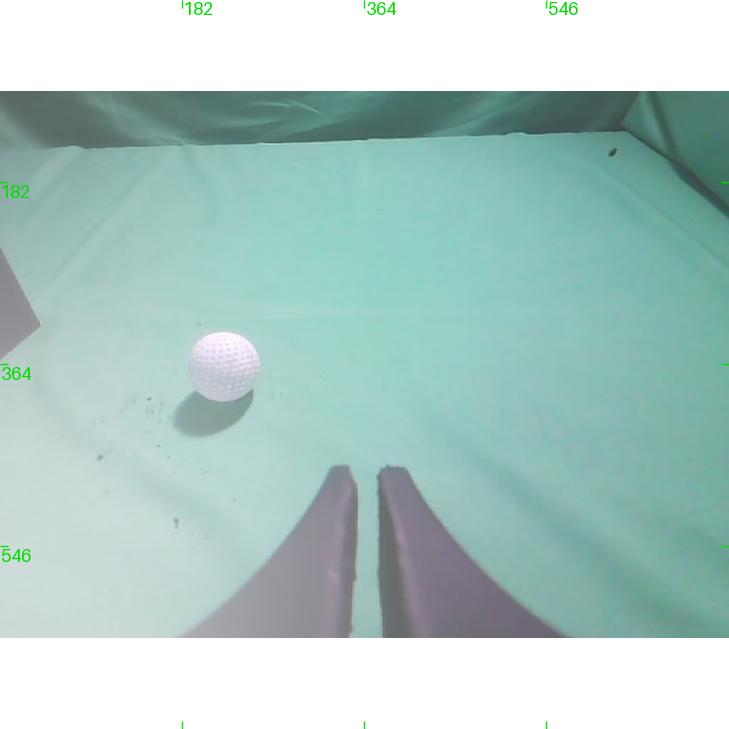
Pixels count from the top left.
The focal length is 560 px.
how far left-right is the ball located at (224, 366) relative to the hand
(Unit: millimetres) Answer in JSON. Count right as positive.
{"right_mm": -71}
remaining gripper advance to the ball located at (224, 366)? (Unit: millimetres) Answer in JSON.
{"estimate_mm": 174}
